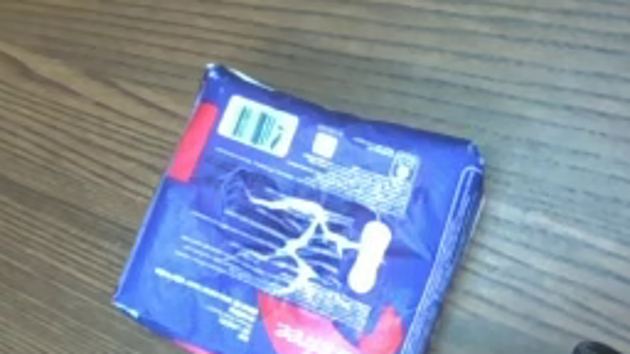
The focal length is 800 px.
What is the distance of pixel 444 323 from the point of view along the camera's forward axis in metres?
0.39

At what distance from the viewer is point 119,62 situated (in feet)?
1.42

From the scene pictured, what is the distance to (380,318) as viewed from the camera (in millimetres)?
332

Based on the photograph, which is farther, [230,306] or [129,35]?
[129,35]

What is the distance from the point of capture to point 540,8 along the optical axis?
0.40m

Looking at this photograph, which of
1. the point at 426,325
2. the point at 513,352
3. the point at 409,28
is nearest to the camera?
the point at 426,325

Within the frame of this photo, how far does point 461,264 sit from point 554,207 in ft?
0.16

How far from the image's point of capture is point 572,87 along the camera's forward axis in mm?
391

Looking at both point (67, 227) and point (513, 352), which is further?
point (67, 227)

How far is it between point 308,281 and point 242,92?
8.8 centimetres

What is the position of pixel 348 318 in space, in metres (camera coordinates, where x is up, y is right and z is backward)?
(-0.056, 0.011, -0.334)

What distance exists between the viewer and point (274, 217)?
0.34 m

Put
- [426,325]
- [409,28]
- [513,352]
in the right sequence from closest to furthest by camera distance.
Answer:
[426,325], [513,352], [409,28]

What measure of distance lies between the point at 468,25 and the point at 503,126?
0.172ft

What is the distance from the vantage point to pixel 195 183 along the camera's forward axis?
1.156 ft

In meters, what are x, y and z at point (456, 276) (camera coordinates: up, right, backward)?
(-0.044, 0.062, -0.388)

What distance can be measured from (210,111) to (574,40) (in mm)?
173

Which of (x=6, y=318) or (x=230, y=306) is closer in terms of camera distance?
(x=230, y=306)

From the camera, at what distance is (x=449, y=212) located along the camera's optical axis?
13.33 inches

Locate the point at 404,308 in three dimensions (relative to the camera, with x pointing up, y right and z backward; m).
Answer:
(-0.051, 0.033, -0.332)

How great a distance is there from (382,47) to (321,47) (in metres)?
0.03

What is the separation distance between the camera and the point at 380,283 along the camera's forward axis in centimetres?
33.3

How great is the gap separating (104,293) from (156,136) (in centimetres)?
8.7
